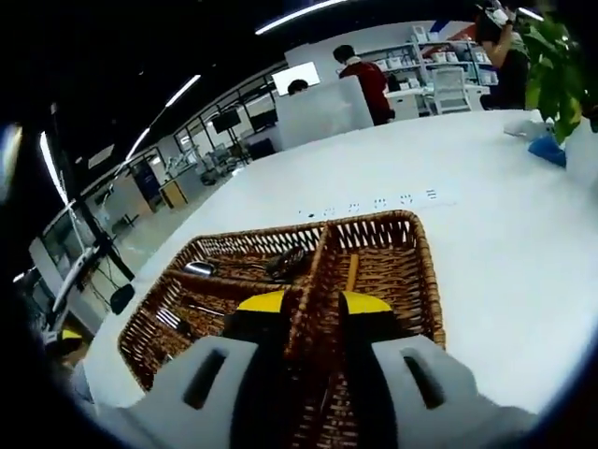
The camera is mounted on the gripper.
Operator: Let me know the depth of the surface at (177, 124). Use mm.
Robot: about 4690 millimetres
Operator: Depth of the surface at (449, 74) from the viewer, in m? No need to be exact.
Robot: about 1.32 metres
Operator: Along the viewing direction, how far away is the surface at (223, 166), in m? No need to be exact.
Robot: about 4.81 metres
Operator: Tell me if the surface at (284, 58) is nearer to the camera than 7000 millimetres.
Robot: yes
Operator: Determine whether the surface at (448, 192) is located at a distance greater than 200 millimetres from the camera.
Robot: yes
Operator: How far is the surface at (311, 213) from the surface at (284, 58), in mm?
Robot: about 5601 millimetres
